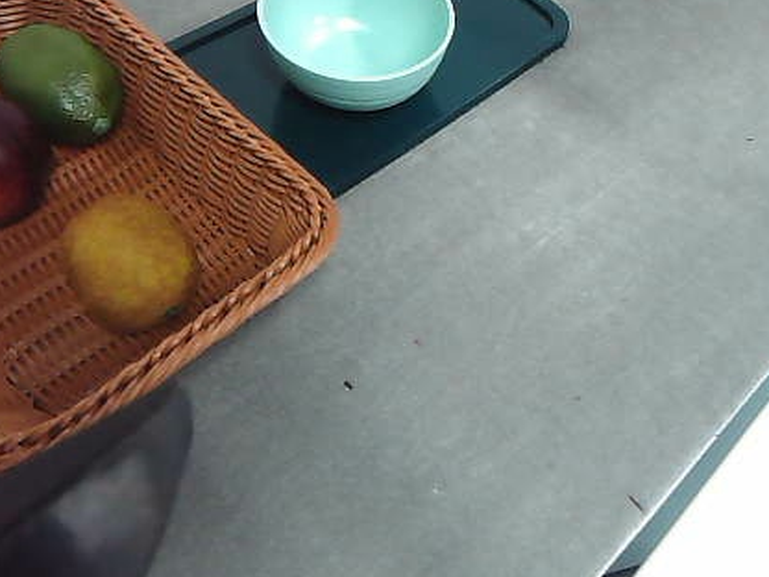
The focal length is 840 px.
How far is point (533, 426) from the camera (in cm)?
43.6
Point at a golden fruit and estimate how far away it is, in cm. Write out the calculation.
Position in the image: (132, 263)
Opposite edges: (93, 204), (165, 318)
Size in pixels = sqrt((165 - 93)^2 + (318 - 204)^2) = 135 px
Real size ≈ 6.6 cm
Distance from the camera = focal length * real size / size in pixels = 840 * 6.6 / 135 = 41.1 cm
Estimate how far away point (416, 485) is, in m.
0.409
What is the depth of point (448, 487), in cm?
41.1
